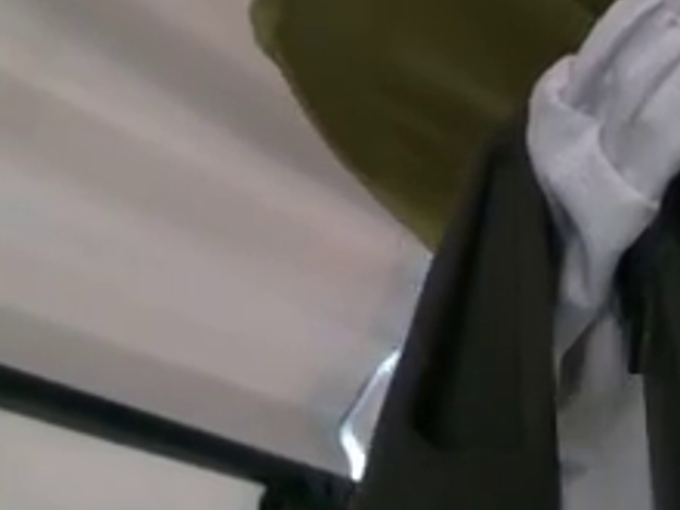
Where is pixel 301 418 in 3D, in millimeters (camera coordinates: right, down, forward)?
(-53, 256, 1649)

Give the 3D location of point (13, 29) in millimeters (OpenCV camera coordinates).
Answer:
(-358, -254, 1165)

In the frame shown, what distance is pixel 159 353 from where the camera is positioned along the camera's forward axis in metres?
1.462

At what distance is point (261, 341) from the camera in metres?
1.538

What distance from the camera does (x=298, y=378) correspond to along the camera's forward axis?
1607 mm

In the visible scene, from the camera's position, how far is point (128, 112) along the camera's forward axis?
4.177 feet

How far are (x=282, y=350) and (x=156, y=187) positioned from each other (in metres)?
0.361

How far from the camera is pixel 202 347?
4.892ft

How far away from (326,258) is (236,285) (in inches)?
5.64

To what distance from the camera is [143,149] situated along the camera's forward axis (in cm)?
130.6

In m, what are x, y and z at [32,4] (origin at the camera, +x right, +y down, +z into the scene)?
(-0.339, -0.282, 1.163)

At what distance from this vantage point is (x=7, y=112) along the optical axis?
1201 millimetres

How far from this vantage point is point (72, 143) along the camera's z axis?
49.51 inches

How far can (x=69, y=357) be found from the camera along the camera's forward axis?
1366mm
